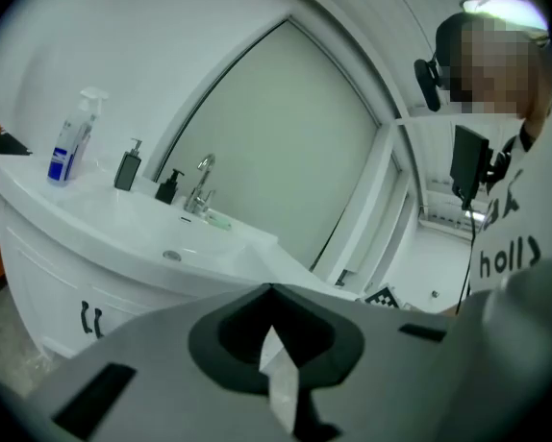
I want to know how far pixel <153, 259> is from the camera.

18.1 cm.

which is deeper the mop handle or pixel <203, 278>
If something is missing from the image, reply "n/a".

n/a

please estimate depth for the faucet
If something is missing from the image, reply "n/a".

55.0 cm.

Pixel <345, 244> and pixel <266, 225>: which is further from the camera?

Pixel <345, 244>.

